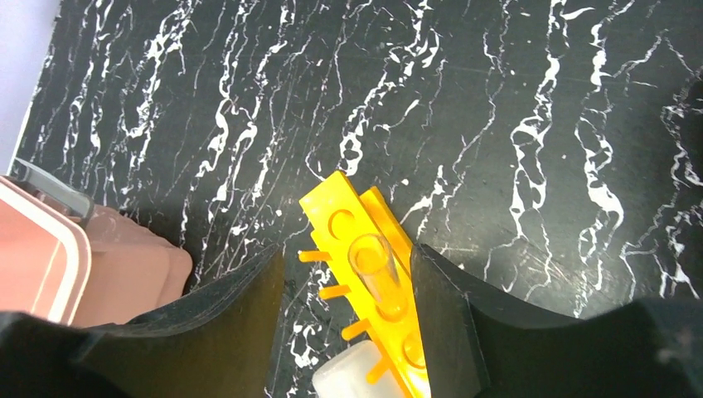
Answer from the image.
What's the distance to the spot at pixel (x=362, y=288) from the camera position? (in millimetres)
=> approx. 241 millimetres
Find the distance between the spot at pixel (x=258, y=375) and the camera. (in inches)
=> approx. 4.1 inches
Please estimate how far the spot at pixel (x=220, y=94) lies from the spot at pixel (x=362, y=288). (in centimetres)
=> approx. 31.1 centimetres
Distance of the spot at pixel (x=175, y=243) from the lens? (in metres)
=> approx. 0.423 metres
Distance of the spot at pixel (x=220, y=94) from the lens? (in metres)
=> approx. 0.428 metres
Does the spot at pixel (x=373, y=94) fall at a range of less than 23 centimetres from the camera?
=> no
